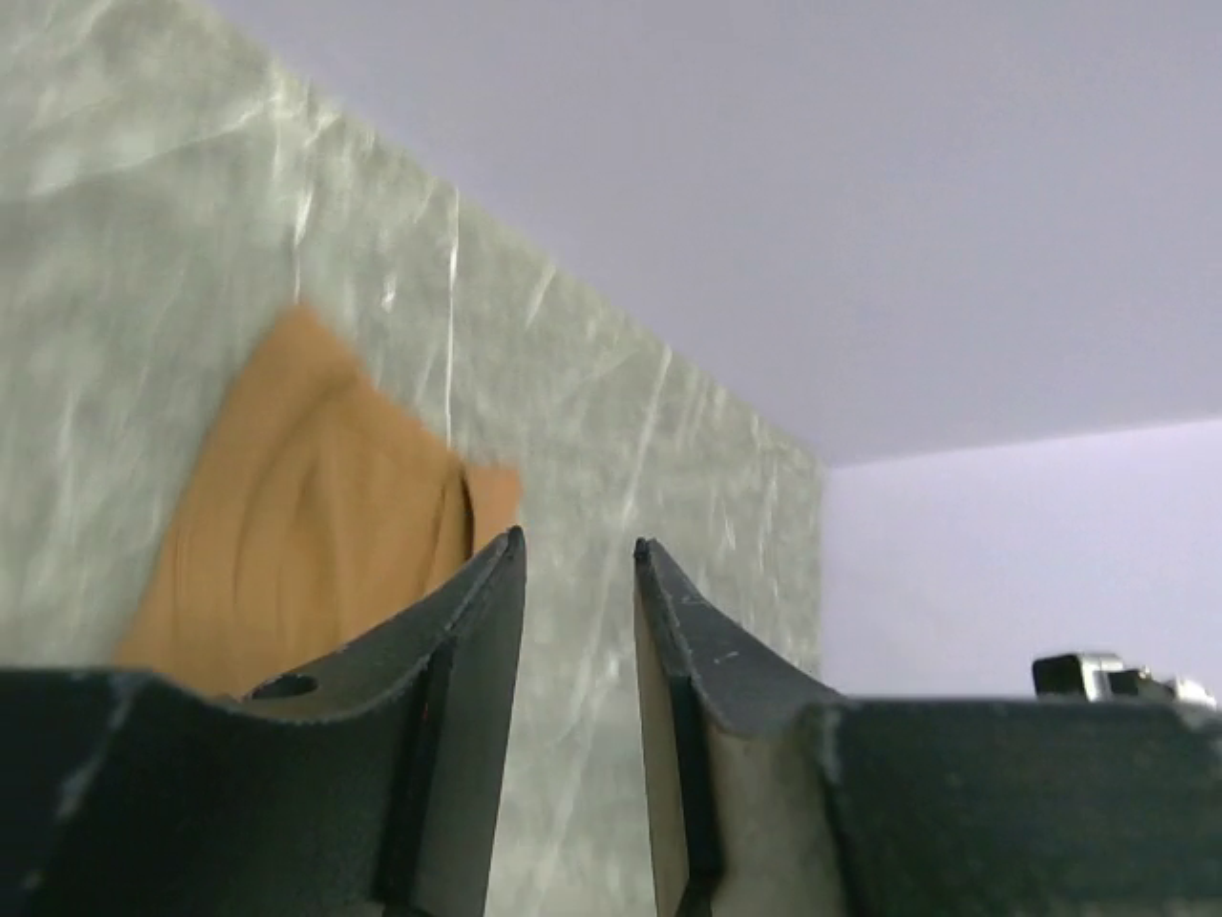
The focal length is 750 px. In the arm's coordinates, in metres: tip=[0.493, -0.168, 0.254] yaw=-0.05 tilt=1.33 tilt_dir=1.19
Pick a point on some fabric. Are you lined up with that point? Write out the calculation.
Fabric: pixel (325, 514)
Where the gripper would land if lowered straight down: (98, 607)
Error right in the picture ≈ 0.087 m
Error up in the picture ≈ 0.052 m
Picture right, in the arm's axes = (cos(yaw), sin(yaw)) = (cos(-0.05), sin(-0.05)) = (0.999, -0.050)
Picture up, in the arm's axes = (-sin(yaw), cos(yaw)) = (0.050, 0.999)
Move = error right * picture right + error up * picture up = 0.087 * (0.999, -0.050) + 0.052 * (0.050, 0.999) = (0.090, 0.048) m
Target = tip + move = (0.493, -0.168) + (0.090, 0.048) = (0.583, -0.120) m
Distance to move = sqrt(0.090^2 + 0.048^2) = 0.102 m
Lined up (within 0.02 m)? 0.102 >= 0.02, so no
